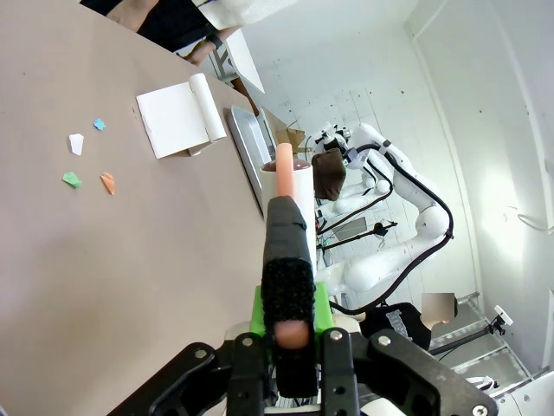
I want to know how far pixel 466,185 is from the camera. A rough figure will do.
The estimated depth of pixel 466,185 from the camera is 3.4 m.

Is pixel 462,167 nearer the camera than pixel 512,120, or is it the reverse?
Measured from the camera, the closer of pixel 462,167 and pixel 512,120 is pixel 512,120.

Range to pixel 13,205? A rough figure will do.
Pixel 13,205 lies at roughly 0.2 m from the camera.

how far pixel 489,265 from pixel 43,191
A rough figure will do.
The distance from pixel 489,265 to pixel 43,191 is 4.2 m.

